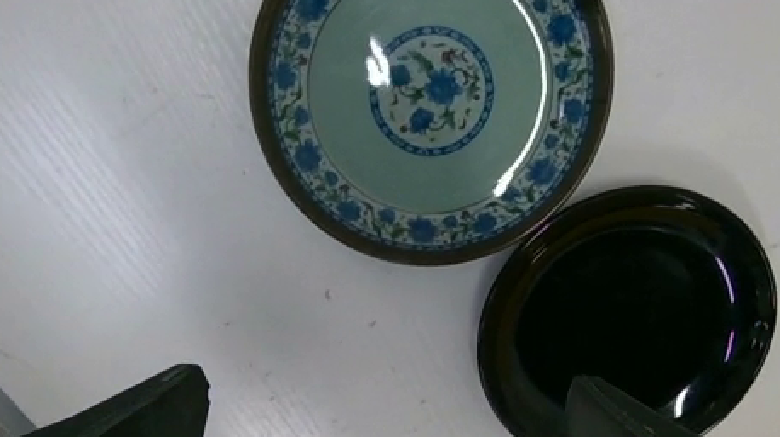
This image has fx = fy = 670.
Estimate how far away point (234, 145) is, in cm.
28.9
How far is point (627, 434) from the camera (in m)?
0.108
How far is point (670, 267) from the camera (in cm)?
32.1
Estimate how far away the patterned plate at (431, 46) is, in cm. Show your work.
True span ~ 14.9 cm
Edge pixels: (251, 79), (610, 79)
Span in pixels = 610 - 251 = 359 px
Depth = focal length * true span / span in pixels = 670 * 14.9 / 359 = 27.8 cm
